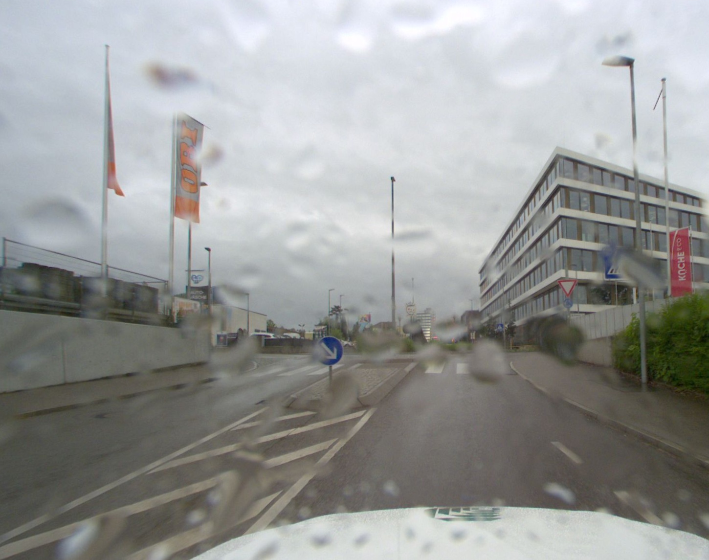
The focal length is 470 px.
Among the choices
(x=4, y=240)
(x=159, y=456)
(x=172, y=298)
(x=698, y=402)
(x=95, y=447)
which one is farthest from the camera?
(x=172, y=298)

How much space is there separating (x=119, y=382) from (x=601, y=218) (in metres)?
13.4

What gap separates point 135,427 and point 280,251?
4009mm

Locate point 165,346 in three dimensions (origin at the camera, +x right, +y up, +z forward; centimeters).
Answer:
(-645, -243, 1864)

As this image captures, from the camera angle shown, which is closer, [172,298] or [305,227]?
[305,227]

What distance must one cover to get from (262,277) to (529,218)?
647 centimetres

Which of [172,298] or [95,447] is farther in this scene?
[172,298]

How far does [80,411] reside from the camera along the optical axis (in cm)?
980

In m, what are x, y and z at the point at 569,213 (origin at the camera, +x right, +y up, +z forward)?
(5.38, 1.66, 11.13)

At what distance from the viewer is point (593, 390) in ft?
31.7

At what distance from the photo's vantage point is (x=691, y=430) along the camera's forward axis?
5.57m

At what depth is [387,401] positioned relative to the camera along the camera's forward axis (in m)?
9.60

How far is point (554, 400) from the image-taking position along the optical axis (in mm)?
9269

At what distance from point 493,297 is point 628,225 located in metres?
29.8

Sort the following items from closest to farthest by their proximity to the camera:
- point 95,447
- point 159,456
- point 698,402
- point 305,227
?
point 159,456, point 95,447, point 698,402, point 305,227

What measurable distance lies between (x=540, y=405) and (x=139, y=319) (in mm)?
14731

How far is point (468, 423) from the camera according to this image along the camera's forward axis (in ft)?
23.8

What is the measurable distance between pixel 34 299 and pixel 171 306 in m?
5.90

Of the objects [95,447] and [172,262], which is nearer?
[95,447]

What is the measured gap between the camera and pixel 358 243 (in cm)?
989

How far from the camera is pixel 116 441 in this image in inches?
278

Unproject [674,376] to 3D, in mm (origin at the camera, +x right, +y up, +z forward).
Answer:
(6886, -2020, 8914)

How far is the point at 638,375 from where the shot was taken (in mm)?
10494
